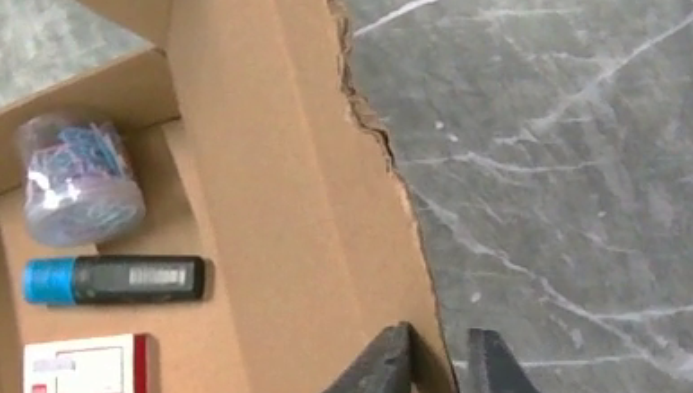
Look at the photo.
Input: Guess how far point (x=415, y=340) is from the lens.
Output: roughly 14 cm
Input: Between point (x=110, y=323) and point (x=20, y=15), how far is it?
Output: roughly 21 cm
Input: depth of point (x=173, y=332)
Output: roughly 44 cm
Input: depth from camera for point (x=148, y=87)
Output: roughly 44 cm
